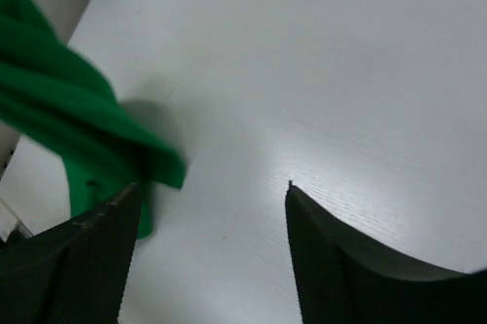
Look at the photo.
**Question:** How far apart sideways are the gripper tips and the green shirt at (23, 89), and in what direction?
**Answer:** 17.7 cm to the left.

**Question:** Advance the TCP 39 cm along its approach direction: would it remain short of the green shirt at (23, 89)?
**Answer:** Nope.

